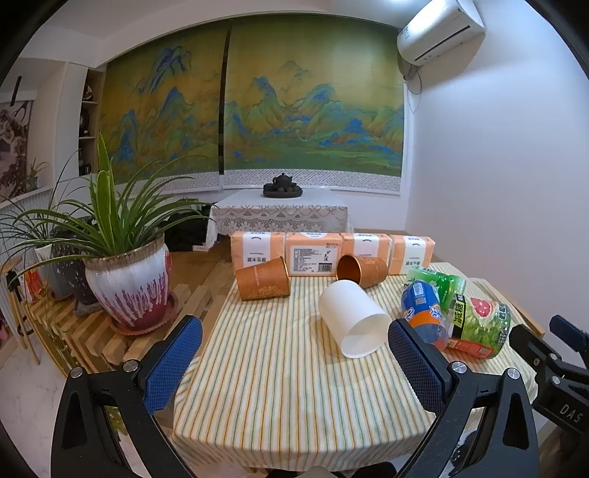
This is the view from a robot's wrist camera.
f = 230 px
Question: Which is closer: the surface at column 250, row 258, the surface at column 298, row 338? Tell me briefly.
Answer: The surface at column 298, row 338.

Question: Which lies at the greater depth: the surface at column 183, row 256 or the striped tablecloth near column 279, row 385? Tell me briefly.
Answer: Probably the surface at column 183, row 256.

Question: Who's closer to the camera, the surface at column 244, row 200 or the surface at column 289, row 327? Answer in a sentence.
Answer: It's the surface at column 289, row 327.

